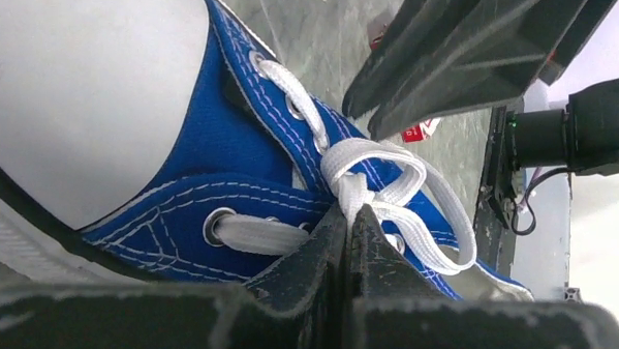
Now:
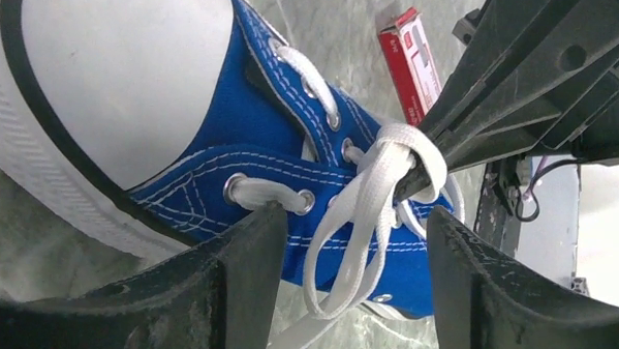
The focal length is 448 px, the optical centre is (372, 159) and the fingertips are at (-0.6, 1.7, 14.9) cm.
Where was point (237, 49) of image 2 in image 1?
[213, 62]
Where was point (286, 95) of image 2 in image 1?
[268, 117]
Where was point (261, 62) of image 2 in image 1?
[240, 79]
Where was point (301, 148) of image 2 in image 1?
[291, 176]
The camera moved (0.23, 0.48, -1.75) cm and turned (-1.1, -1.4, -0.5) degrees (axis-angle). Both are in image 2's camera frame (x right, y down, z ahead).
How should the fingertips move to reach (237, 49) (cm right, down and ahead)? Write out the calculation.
In image 1: (213, 62)
Lens distortion: small
With the camera's turn undone = (213, 62) rotated by (1.1, 1.4, 0.5) degrees = (225, 52)
Disparity in x = 225 − 237 = -12 px
Pixels from centre = 225 − 372 = -147 px
Depth = (focal length × move right − pixels from centre × move ahead) ÷ disparity = (448 × 0.23 − (-147) × (-1.75)) ÷ (-12) = (103.04 − 257.25) ÷ (-12) = -154.21 ÷ (-12) = 12.9 cm
Right of the camera = (x − centre x) × depth ÷ focal length = (237 − 372) × 12.9 ÷ 448 = -3.9 cm
Down from the camera = (y − centre y) × depth ÷ focal length = (49 − 159) × 12.9 ÷ 448 = -3.2 cm
From the fingertips = (right, down, depth) − fingertips = (-3.9, -3.2, 12.9) − (-0.6, 1.7, 14.9) = (-3.3, -4.9, -2.0) cm
Between the fingers? no
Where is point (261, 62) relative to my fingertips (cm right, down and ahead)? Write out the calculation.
In image 1: (240, 79)
Lens distortion: small
With the camera's turn undone = (240, 79) rotated by (1.1, 1.4, 0.5) degrees = (252, 70)
Disparity in x = 252 − 261 = -9 px, too small to triangulate
Depth by eye ≈ 13.7 cm
Right of the camera = (x − centre x) × depth ÷ focal length = (261 − 372) × 13.7 ÷ 448 = -3.4 cm
Down from the camera = (y − centre y) × depth ÷ focal length = (62 − 159) × 13.7 ÷ 448 = -3.0 cm
From the fingertips = (right, down, depth) − fingertips = (-3.4, -3.0, 13.7) − (-0.6, 1.7, 14.9) = (-2.8, -4.7, -1.2) cm
Between the fingers? no
